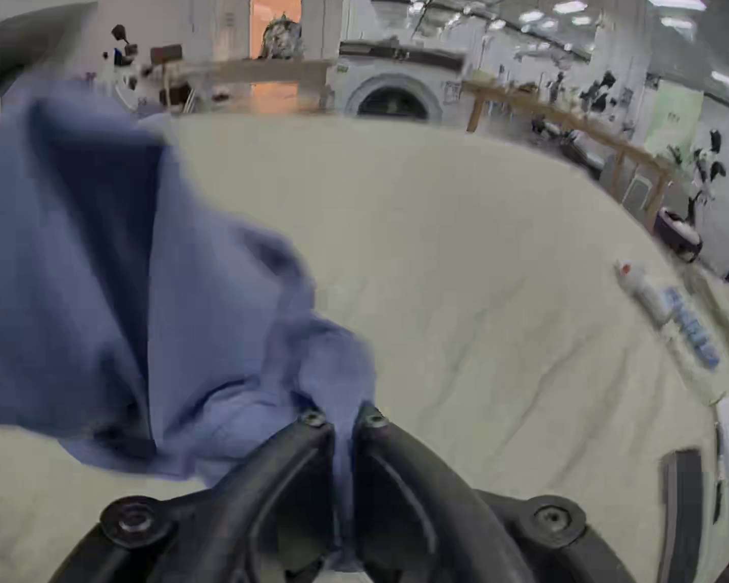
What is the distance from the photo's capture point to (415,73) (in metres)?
1.056

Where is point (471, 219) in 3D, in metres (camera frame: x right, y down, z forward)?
(0.148, -0.096, 0.374)

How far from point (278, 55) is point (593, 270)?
5.504ft

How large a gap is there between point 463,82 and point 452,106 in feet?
0.450

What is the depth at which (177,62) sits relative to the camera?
11.136 feet

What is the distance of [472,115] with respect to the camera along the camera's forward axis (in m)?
1.237

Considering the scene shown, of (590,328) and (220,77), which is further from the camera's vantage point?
(220,77)

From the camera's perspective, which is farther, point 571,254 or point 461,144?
point 461,144

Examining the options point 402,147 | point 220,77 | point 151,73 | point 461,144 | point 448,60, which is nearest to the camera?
point 402,147

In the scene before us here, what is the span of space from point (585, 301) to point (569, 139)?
4.340 meters

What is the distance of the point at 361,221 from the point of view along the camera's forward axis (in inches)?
13.38

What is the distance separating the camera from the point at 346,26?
4401 millimetres

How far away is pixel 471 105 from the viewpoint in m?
1.214

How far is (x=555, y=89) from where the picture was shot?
4.193m

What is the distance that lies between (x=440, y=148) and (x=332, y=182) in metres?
0.347

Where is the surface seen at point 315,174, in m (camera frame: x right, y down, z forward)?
(-0.074, -0.182, 0.422)

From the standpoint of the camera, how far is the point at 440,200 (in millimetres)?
405

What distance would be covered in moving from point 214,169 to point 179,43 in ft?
19.620

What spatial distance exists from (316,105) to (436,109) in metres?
0.776

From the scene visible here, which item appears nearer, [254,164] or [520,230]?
[520,230]

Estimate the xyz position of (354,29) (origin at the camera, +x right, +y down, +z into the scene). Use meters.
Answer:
(-0.109, -6.157, 4.974)

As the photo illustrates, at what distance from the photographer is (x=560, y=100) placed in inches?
168.18

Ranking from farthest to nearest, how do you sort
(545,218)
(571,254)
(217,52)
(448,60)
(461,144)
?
(217,52)
(448,60)
(461,144)
(545,218)
(571,254)
